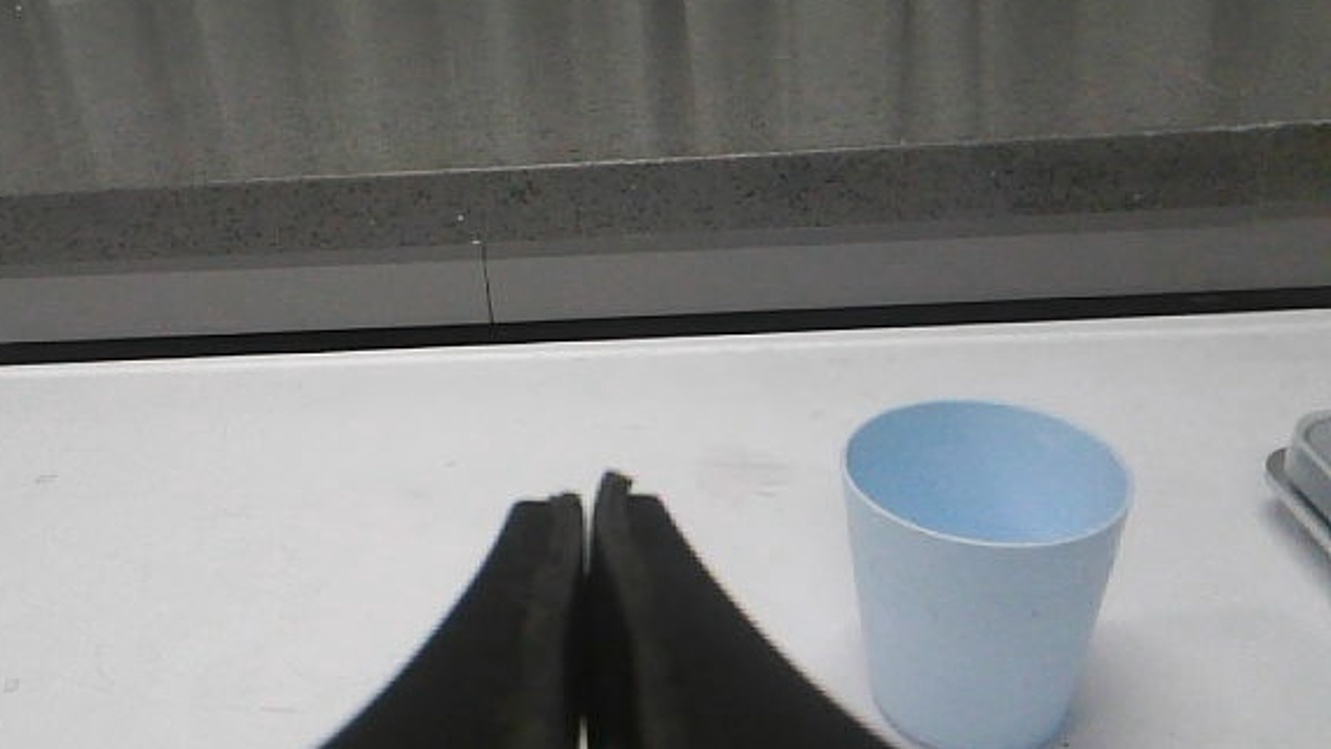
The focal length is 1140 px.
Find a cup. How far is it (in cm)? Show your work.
Position in the image: (985, 504)
Edges: (912, 737), (1007, 406)
Size in the image = sqrt((1007 - 912)^2 + (737 - 406)^2) = 344 px
True size ≈ 10.1 cm
Depth = focal length * true size / size in the image = 1140 * 10.1 / 344 = 33.5 cm
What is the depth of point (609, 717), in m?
0.10
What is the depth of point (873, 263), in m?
0.57
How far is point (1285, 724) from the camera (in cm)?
33.1
